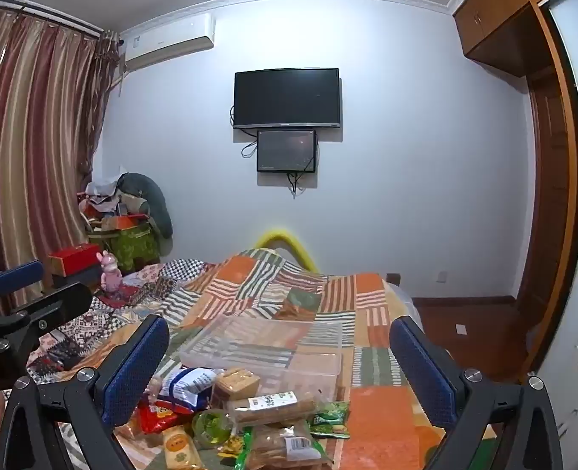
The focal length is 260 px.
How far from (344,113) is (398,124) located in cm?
38.5

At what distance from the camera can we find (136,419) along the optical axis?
26.2 cm

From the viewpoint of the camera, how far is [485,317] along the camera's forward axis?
155.8 centimetres

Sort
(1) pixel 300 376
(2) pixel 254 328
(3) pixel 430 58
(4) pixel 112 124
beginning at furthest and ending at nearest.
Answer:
(4) pixel 112 124 > (3) pixel 430 58 > (2) pixel 254 328 > (1) pixel 300 376

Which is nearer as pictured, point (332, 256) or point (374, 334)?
point (374, 334)

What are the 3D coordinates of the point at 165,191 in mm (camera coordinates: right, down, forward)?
(-965, -351, 1892)

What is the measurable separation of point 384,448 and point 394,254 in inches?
66.50

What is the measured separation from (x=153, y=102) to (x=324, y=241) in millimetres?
1778

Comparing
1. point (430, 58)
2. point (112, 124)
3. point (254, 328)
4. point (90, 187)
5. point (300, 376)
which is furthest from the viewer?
point (112, 124)

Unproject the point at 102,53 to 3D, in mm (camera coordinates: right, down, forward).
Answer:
(-1622, -1655, 1474)

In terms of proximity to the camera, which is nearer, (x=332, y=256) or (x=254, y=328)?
(x=254, y=328)

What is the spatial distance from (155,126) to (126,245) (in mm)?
982

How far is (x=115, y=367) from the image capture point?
0.07m

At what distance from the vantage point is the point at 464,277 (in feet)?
5.74

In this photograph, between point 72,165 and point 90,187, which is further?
point 90,187

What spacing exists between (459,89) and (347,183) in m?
1.21

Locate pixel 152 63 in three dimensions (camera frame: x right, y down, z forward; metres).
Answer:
(-1.154, -1.508, 1.700)

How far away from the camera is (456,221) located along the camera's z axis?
1.67 m

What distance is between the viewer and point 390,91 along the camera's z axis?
60.98 inches

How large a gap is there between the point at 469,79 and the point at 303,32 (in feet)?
4.34

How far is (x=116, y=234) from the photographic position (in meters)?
1.51

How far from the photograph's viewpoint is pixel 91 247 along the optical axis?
3.455 ft

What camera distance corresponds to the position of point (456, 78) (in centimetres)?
143.9
